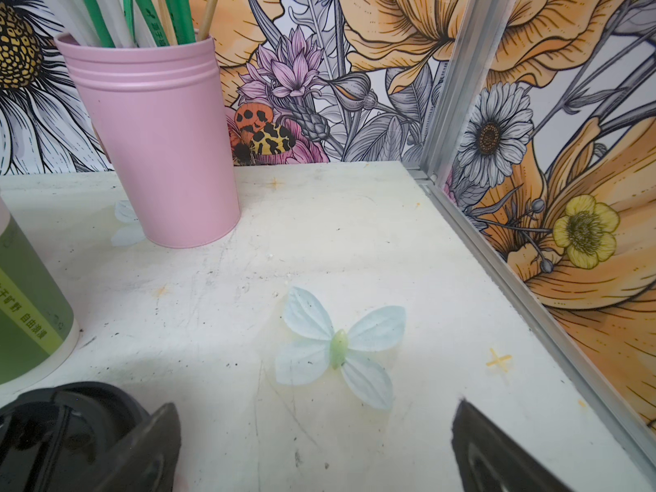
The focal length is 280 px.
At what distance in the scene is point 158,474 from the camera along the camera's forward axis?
75mm

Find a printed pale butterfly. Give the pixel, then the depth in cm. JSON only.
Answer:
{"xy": [339, 349], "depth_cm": 20.9}

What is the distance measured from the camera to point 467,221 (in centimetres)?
41.8

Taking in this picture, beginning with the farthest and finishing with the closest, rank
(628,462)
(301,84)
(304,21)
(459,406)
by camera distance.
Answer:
(301,84)
(304,21)
(628,462)
(459,406)

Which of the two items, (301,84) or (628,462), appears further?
(301,84)

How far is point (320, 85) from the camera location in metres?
0.390

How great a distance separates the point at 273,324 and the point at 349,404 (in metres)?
0.081

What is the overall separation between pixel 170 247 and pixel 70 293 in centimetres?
8.5

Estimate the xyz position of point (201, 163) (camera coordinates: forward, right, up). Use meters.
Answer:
(0.236, -0.110, 0.066)

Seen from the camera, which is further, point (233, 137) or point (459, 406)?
point (233, 137)

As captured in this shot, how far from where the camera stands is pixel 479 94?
0.402 meters

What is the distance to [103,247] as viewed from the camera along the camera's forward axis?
0.264m

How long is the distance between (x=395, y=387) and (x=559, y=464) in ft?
0.336

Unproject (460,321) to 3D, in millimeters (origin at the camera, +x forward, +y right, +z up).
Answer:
(237, 112, -61)

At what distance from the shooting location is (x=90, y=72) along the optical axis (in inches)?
7.10

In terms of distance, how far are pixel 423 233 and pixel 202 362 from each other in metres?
0.253

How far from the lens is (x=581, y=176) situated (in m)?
0.281

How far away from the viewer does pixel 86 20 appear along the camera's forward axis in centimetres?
20.8
